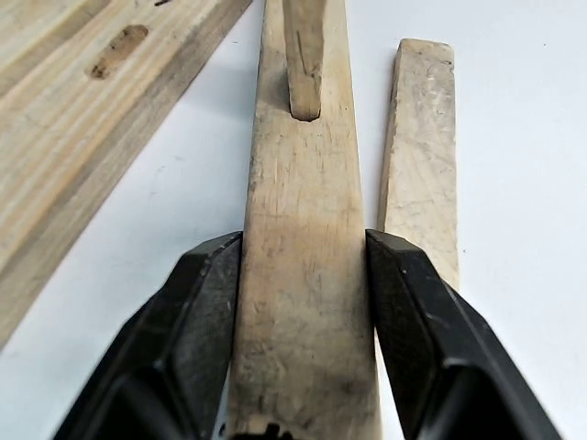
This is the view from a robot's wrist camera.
please estimate depth for point <245, 193>
[A] 239 mm [B] 111 mm
Answer:
B
I need to know which is nearer the camera, point <345, 412> or point <76, 175>.
[A] point <76, 175> [B] point <345, 412>
Answer:
B
Point <312, 335> is how far from the camera?
[A] 35 mm [B] 8 mm [C] 16 mm [D] 77 mm
Answer:
D
Range to point <174, 137>?
[A] 123 mm [B] 225 mm [C] 67 mm [D] 37 mm
Answer:
A
What's the camera depth reading for point <113, 117>?
[A] 464 mm [B] 223 mm [C] 108 mm [D] 52 mm
Answer:
C
Does point <449, 207> lie beyond 200 mm of the camera?
[A] No [B] Yes
Answer:
A
What's the length of the vector from point <312, 335> to point <113, 117>?
[A] 62 mm [B] 333 mm [C] 109 mm [D] 190 mm
Answer:
C
